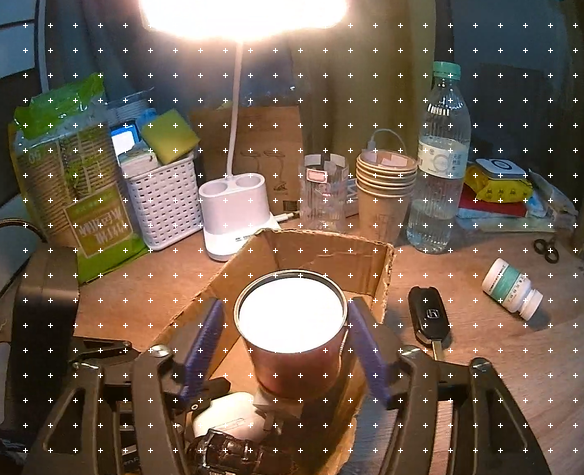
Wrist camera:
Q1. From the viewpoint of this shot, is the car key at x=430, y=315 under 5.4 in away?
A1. No.

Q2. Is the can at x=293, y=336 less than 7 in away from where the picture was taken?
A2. Yes.

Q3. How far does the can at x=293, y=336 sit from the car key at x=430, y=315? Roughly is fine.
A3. 6 in.

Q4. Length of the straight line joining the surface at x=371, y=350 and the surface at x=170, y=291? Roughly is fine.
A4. 10 in.

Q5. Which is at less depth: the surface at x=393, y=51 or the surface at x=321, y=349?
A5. The surface at x=321, y=349.

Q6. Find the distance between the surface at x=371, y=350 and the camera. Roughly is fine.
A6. 3 in.

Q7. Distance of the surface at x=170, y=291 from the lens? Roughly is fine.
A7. 11 in.

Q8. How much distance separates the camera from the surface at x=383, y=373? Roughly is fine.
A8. 3 in.

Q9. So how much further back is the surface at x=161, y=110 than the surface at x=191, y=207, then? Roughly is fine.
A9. 3 in.

